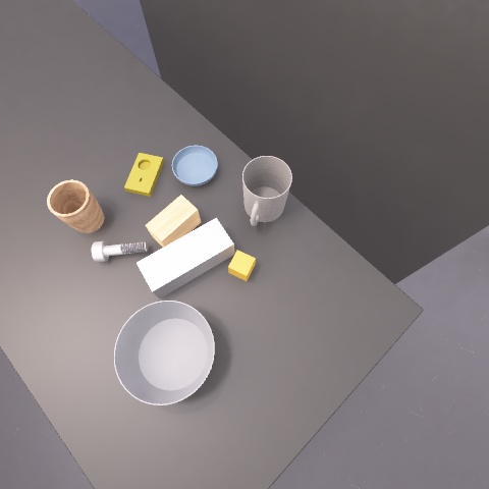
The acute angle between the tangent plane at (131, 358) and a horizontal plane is 69°.
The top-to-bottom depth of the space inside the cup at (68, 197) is 82 millimeters.
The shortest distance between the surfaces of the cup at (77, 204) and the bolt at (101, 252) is 32 millimeters.
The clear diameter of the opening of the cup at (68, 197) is 63 millimeters.
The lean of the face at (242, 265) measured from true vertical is 90°.
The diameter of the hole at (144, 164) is 27 millimeters.
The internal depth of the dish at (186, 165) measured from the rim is 16 millimeters.
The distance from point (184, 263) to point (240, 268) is 98 millimeters.
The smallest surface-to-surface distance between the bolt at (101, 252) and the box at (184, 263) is 26 millimeters.
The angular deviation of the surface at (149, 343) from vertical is 90°.
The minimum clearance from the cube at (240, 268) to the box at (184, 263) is 6 millimeters.
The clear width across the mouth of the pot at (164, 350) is 149 millimeters.
